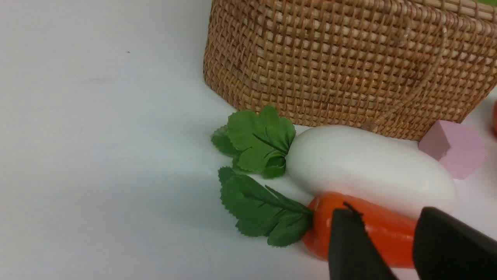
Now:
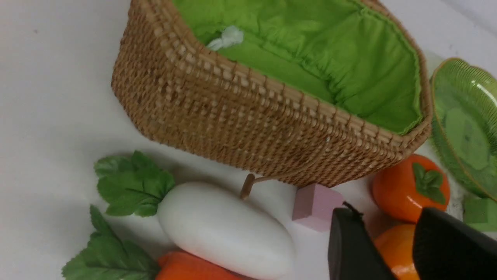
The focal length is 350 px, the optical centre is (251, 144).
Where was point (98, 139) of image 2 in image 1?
[205, 123]
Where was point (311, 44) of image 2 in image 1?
hidden
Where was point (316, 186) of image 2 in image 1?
[440, 122]
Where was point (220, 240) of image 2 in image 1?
[369, 166]
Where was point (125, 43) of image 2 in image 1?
[215, 15]
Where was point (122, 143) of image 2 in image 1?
hidden
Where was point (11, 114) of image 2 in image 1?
[123, 113]
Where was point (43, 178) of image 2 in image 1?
[165, 159]
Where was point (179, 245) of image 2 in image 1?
[324, 189]
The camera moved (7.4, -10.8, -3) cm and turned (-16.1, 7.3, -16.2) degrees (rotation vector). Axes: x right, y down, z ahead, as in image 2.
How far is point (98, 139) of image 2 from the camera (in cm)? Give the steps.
In image 1: (205, 123)
Lens distortion: small
Corrected for the turn = (205, 123) rotated by (16.1, -7.3, 16.2) degrees = (178, -1)
Parallax in y = -1 - 139 = -140 px
Pixels from centre = -1 - 144 = -145 px
Depth = (focal length × move down - pixels from centre × move ahead) / parallax = (350 × (-10.8) - (-145) × (-3)) / (-140) = (-3780 - 435) / (-140) = -4215 / (-140) = 30.1 cm
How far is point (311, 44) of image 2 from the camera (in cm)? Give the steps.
In image 1: hidden, so can't triangulate
Depth ≈ 39.9 cm
